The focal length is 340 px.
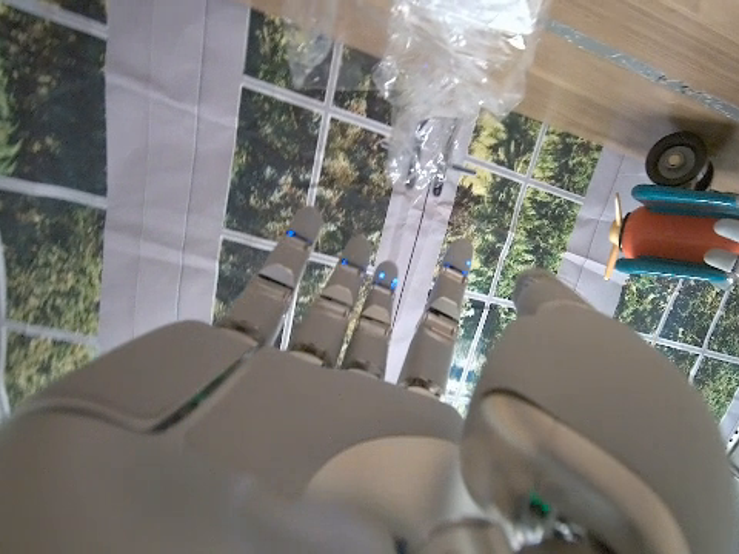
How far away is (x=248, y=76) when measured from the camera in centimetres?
49.6

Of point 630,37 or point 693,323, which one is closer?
point 630,37

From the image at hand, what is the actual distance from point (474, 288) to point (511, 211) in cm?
13.7

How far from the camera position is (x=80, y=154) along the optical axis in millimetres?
513

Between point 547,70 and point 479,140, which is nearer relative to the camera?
point 547,70

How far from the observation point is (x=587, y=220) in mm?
569

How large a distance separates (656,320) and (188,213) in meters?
0.871

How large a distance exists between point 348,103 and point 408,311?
0.313 m

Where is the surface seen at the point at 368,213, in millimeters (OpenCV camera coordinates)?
(2, -92, 544)

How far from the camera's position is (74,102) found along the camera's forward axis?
0.491m

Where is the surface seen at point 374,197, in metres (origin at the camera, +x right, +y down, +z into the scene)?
(0.012, -0.113, 0.538)

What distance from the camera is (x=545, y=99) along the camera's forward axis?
41.2 cm

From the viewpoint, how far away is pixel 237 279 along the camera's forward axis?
1.861ft

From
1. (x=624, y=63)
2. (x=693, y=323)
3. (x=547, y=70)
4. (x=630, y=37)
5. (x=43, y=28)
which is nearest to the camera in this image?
(x=630, y=37)

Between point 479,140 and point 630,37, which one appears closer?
point 630,37

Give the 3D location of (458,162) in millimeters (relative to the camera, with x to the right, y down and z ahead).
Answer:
(142, -167, 532)

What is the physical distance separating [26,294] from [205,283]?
0.241 m

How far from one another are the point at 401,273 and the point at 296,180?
20.8 cm

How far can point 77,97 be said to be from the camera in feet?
1.607

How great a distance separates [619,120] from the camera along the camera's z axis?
15.55 inches

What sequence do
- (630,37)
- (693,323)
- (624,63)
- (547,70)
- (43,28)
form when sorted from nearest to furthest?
(630,37) → (624,63) → (547,70) → (43,28) → (693,323)

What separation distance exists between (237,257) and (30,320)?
1.021 feet

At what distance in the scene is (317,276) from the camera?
568 millimetres
